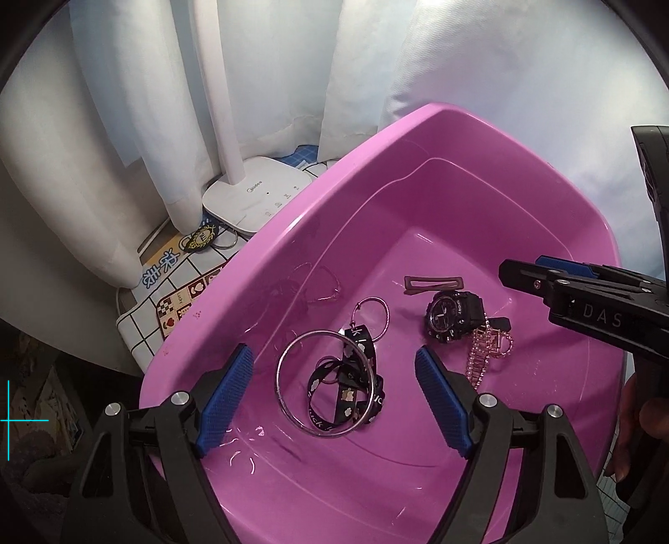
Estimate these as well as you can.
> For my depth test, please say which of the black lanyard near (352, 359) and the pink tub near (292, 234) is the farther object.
The black lanyard.
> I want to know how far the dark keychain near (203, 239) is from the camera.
321 millimetres.
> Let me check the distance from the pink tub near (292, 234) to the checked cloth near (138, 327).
293 millimetres.
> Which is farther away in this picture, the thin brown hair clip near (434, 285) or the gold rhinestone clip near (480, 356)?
The thin brown hair clip.
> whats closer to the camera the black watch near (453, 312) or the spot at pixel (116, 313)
The black watch near (453, 312).
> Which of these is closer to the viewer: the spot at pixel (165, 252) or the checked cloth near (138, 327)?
The checked cloth near (138, 327).
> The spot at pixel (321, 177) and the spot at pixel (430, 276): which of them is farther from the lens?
The spot at pixel (430, 276).
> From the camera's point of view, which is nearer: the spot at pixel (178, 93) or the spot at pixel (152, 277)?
The spot at pixel (178, 93).
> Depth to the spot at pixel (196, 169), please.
286 millimetres.
